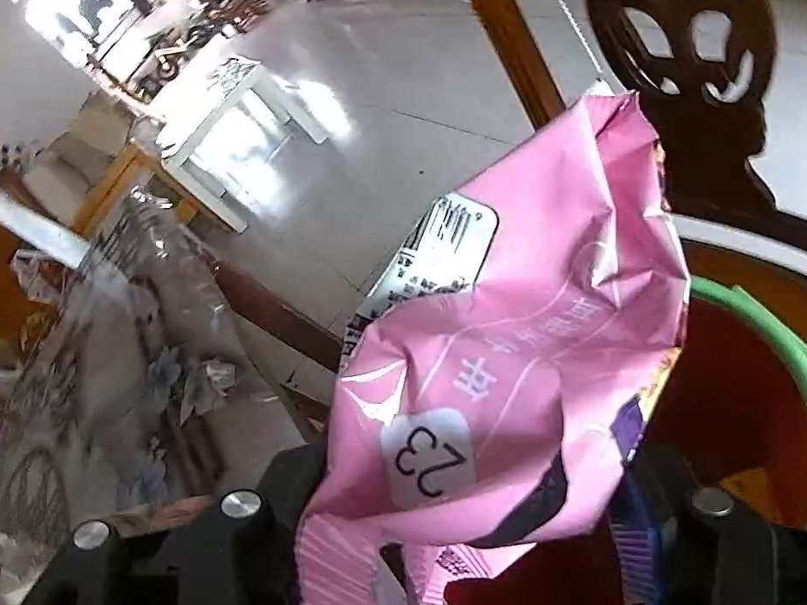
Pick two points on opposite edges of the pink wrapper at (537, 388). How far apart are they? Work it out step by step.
True size ≈ 5.2 cm
Edge pixels: (384, 312), (638, 439)
Size in pixels = √((638 - 384)² + (439 - 312)²) = 284 px
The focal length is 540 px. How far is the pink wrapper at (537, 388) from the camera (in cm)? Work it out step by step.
Distance = focal length · true size / size in pixels = 540 · 5.2 / 284 = 9.9 cm
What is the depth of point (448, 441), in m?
0.090
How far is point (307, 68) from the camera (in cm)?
271.6
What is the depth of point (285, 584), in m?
0.063
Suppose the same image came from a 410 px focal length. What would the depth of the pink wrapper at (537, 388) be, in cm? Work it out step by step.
Distance = focal length · true size / size in pixels = 410 · 5.2 / 284 = 7.5 cm
